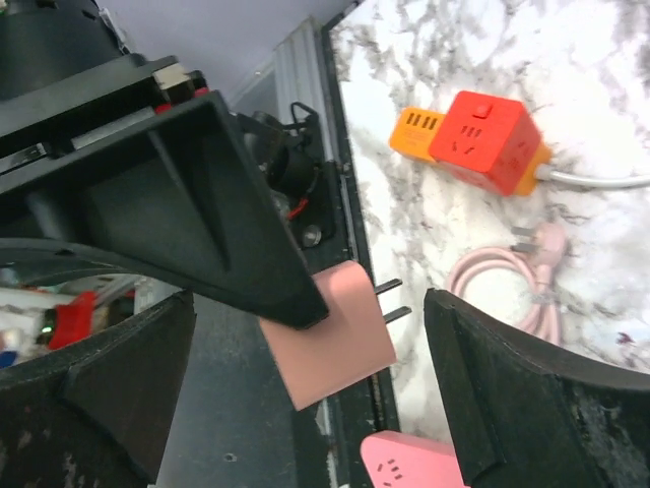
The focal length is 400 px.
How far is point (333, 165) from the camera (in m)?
0.537
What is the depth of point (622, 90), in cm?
32.7
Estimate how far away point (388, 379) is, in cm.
42.3
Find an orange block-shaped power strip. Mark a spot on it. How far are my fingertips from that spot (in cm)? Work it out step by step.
Where the fingertips would meet: at (312, 299), depth ≈ 14.9 cm
Orange block-shaped power strip: at (485, 142), depth ≈ 30.2 cm
Ahead = object depth - fingertip depth = 30.2 - 14.9 = 15.3 cm
Right of the fingertips ≈ 12.6 cm
Down from the fingertips ≈ -9.9 cm
Total distance = sqrt(ahead^2 + right^2 + down^2) = sqrt(15.3^2 + 12.6^2 + (-9.9)^2) = 22.2 cm
